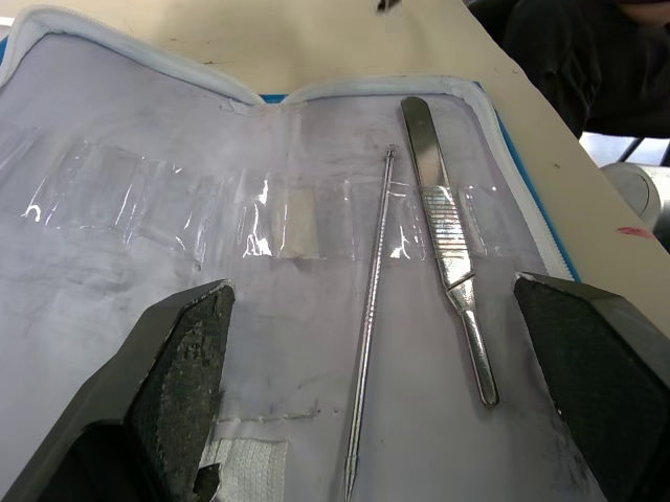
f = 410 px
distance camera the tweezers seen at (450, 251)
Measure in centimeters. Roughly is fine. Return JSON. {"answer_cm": 11}
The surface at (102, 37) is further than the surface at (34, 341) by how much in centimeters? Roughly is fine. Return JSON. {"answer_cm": 7}
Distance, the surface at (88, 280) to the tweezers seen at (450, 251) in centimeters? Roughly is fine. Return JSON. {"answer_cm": 9}
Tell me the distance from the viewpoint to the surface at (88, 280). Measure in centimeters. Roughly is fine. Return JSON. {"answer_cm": 9}
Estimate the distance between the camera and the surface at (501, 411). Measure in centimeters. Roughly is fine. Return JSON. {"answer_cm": 8}
